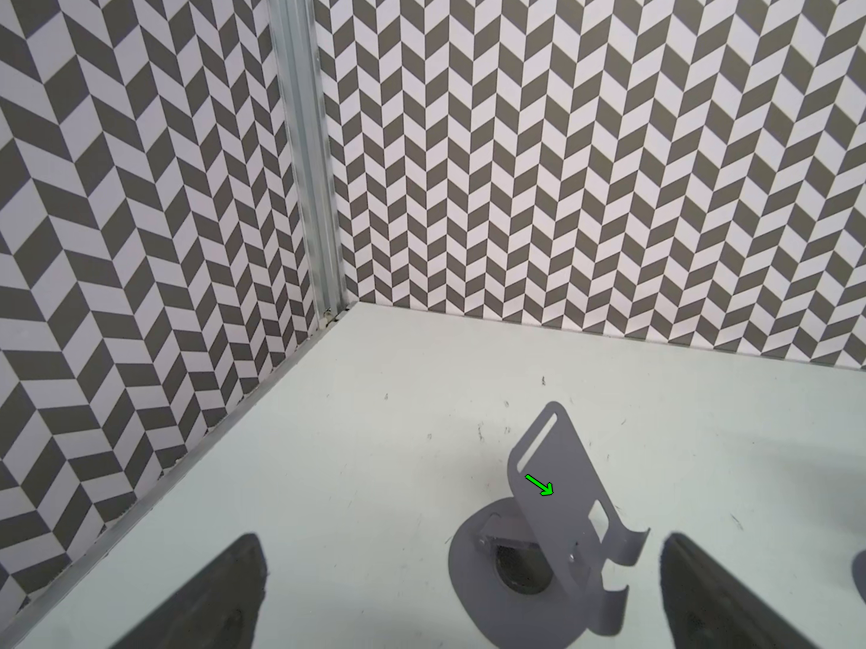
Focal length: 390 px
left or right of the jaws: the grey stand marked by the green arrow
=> The grey stand marked by the green arrow is positioned to the gripper's right.
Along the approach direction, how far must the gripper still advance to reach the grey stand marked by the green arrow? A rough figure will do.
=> The axial distance from the jaws to the grey stand marked by the green arrow is 7 cm.
